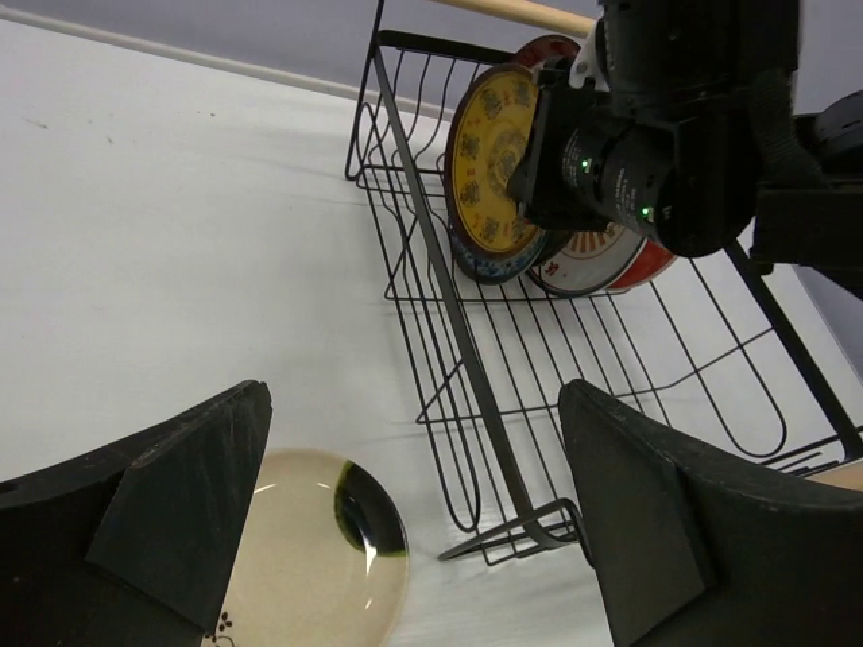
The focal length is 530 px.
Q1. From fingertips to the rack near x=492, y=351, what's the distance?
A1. 360 mm

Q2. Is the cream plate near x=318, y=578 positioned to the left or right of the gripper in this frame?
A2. left

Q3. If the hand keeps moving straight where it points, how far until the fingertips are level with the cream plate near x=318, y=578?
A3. 11 mm

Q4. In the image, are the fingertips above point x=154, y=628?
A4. yes

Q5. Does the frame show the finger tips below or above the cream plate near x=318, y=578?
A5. above

